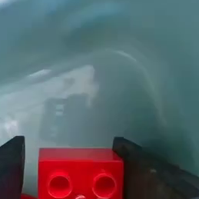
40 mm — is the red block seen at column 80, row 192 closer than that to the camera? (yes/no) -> No.
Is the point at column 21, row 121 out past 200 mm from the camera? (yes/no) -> No.
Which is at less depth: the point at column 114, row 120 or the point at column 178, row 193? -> The point at column 178, row 193.
